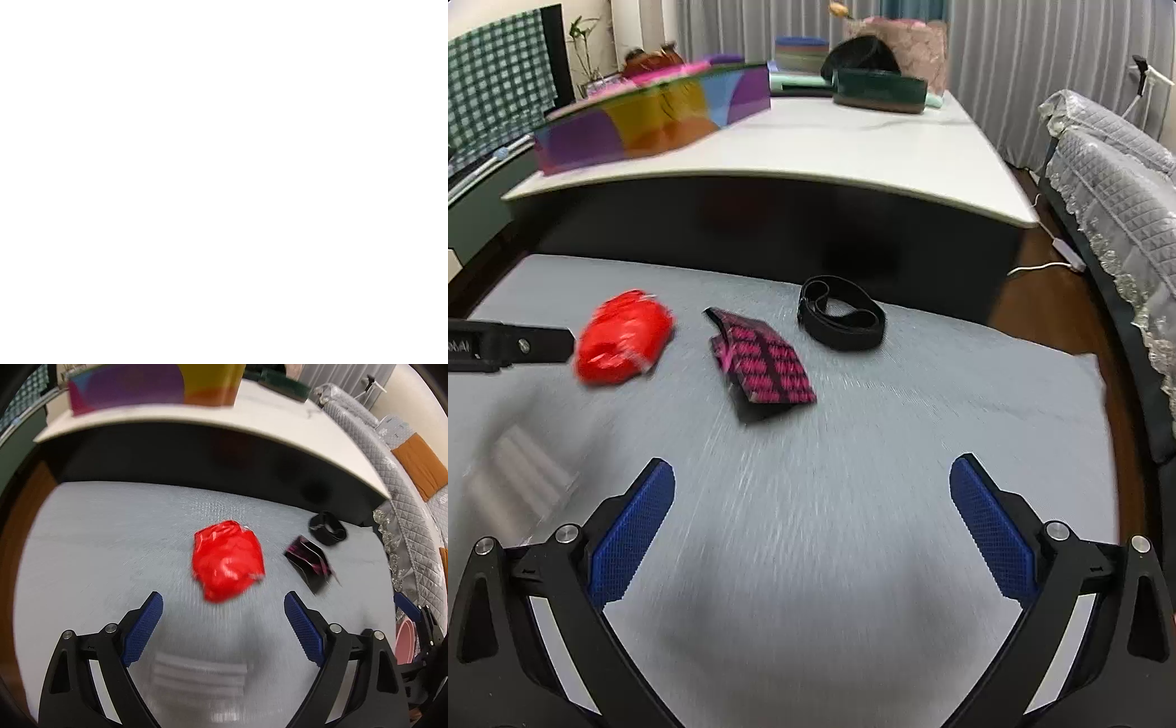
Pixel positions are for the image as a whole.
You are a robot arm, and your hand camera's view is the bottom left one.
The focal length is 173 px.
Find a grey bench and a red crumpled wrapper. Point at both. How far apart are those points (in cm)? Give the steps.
Grey bench: at (92, 546), depth ≈ 15.5 cm
Red crumpled wrapper: at (228, 562), depth ≈ 15.3 cm
Difference across the image ≈ 15.5 cm
Depth difference = 15.5 - 15.3 = 0.2 cm
Straight-line distance = √(difference across the image² + depth difference²) = √(15.5² + 0.2²) = 15.5 cm
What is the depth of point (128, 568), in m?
0.157
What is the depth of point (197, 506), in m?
0.203
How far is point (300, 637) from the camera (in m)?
0.082
